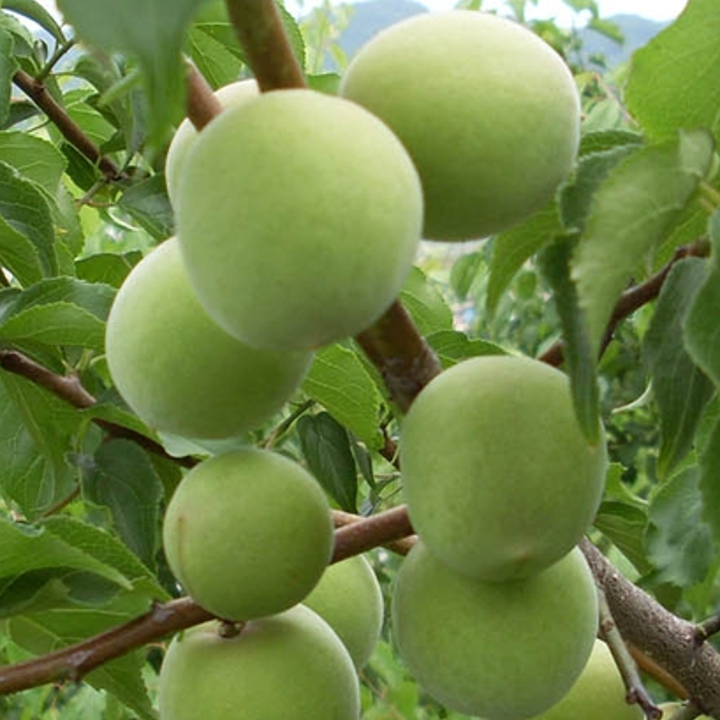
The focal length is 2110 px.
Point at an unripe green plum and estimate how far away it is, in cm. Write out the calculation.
Pixel: (298, 219)
Opposite edges: (291, 349), (303, 88)
Apparent span = sqrt((303 - 291)**2 + (349 - 88)**2) = 261 px
True span ~ 4.1 cm
Distance = focal length * true span / apparent span = 2110 * 4.1 / 261 = 33.1 cm
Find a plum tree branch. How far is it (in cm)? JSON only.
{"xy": [2, 675], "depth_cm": 40.3}
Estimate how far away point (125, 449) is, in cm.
48.6
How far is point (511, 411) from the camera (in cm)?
37.3
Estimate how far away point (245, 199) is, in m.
0.34
